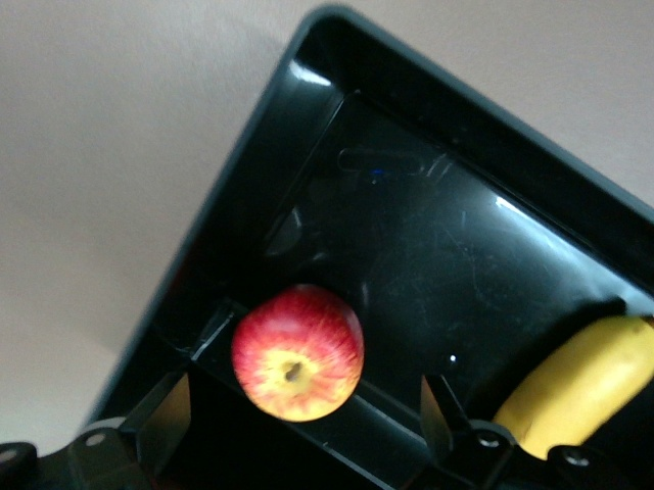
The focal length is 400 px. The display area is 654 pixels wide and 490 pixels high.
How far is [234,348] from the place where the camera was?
0.22 meters

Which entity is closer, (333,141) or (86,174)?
(333,141)

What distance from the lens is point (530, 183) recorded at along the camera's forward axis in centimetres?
19.0

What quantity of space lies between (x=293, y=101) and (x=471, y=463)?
0.476ft

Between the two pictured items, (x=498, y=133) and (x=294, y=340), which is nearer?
(x=498, y=133)

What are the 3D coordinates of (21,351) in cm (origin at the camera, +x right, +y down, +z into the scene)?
(-24.8, 8.2, 31.6)

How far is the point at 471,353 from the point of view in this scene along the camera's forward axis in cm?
26.0

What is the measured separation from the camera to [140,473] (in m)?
0.09

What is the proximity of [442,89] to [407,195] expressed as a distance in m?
0.11

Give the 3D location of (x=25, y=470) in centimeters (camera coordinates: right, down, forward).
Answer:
(-7.4, 5.4, 9.6)

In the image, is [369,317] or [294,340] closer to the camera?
[294,340]

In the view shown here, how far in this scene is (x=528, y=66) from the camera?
0.22m

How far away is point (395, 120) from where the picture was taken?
0.23m

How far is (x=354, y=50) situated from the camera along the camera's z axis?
16.2cm

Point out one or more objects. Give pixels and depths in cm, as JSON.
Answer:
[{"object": "box floor", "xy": [429, 255], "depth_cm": 25.0}, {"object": "red-and-yellow apple", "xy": [297, 353], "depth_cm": 20.3}, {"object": "banana", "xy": [584, 382], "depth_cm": 21.6}]

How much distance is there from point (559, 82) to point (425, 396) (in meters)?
0.19

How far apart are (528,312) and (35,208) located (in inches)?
13.74

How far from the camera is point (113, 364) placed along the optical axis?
1.004ft
